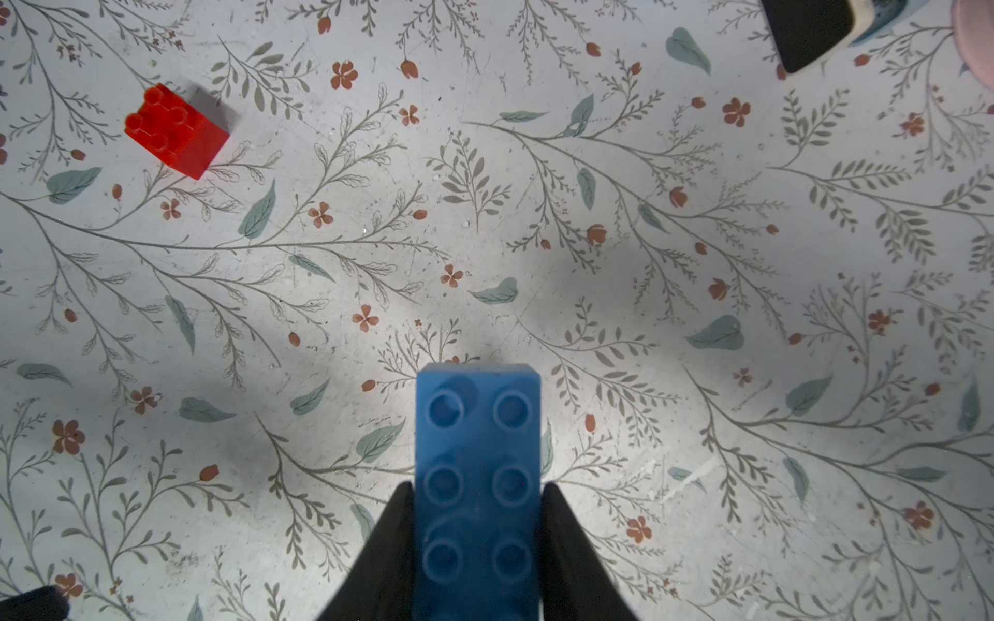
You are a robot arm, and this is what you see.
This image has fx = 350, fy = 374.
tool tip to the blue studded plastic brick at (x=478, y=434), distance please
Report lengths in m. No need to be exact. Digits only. 0.03
